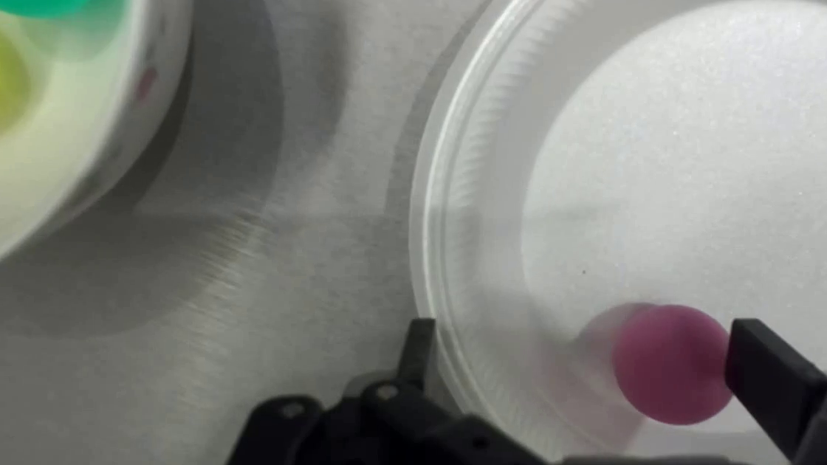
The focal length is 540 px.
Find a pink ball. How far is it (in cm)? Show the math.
Position in the image: (671, 366)
Opposite edges: (667, 305), (674, 424)
Span in the image = √((674 - 667)² + (424 - 305)²) = 119 px
True span ≈ 4.0 cm
Distance from the camera = focal length × true span / span in the image = 540 × 4.0 / 119 = 18.2 cm
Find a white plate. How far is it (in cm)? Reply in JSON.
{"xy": [739, 184], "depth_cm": 19.4}
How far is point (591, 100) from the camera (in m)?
0.186
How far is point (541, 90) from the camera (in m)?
0.180
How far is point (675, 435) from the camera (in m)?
0.215
